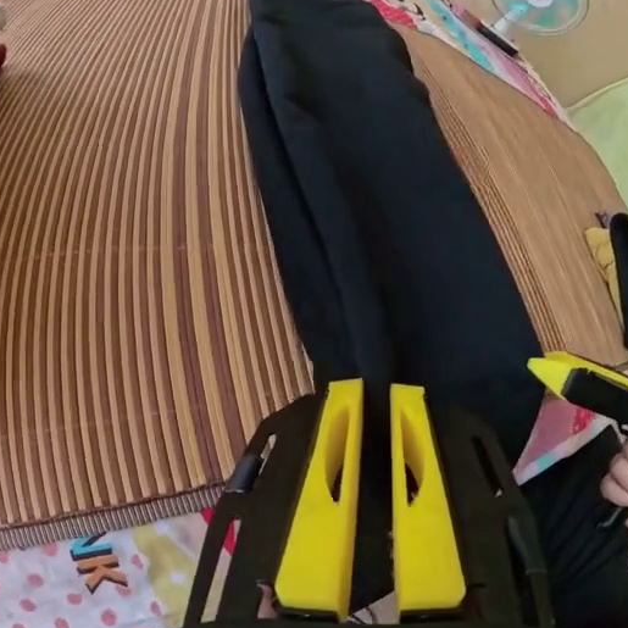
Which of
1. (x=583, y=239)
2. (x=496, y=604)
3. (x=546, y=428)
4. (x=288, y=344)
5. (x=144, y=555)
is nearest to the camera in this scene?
(x=496, y=604)

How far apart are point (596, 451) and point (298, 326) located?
45.1 cm

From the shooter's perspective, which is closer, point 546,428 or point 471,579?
point 471,579

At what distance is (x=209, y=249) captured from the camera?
21.0 cm

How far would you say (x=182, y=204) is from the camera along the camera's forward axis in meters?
0.22

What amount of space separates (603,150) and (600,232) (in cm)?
135.9

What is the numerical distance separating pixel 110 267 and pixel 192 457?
114 mm

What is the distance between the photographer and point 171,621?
0.425ft

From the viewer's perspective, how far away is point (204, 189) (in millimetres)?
228

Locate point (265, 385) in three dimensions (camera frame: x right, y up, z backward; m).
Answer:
(-0.027, -0.038, -0.187)

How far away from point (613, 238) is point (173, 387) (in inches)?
28.69

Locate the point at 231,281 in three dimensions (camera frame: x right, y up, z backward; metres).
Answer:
(-0.049, 0.020, -0.207)

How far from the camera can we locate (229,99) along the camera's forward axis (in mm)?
277

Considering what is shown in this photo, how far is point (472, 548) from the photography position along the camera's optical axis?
0.183 ft

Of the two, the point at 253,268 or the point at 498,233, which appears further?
the point at 498,233

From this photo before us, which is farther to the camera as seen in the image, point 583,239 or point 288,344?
point 583,239

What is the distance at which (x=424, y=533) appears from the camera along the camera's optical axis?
0.06 metres

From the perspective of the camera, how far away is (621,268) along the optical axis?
1.538ft

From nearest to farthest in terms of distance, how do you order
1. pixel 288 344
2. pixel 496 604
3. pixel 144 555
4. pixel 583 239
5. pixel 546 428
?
1. pixel 496 604
2. pixel 144 555
3. pixel 288 344
4. pixel 546 428
5. pixel 583 239

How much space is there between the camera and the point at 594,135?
4.304 feet

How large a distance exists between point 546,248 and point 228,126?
42.0 cm

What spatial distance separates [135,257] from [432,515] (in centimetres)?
19.7

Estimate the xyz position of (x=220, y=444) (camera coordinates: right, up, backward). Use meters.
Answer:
(-0.050, -0.064, -0.165)
